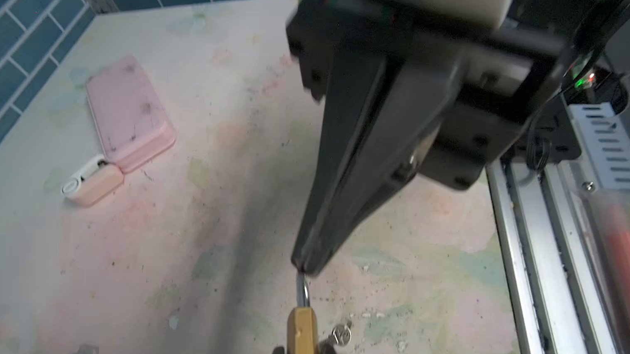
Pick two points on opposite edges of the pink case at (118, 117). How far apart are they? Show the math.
True span ≈ 9.0 cm
Edges: (96, 129), (157, 98)
Apparent span = √((157 - 96)² + (129 - 98)²) = 68 px
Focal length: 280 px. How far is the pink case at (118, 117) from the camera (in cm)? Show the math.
Distance from the camera = focal length × true span / apparent span = 280 × 9.0 / 68 = 37.1 cm
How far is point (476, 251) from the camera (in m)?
0.26
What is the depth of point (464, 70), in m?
0.10
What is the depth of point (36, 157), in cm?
42.5
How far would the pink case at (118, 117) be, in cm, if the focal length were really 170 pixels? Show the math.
Distance from the camera = focal length × true span / apparent span = 170 × 9.0 / 68 = 22.5 cm
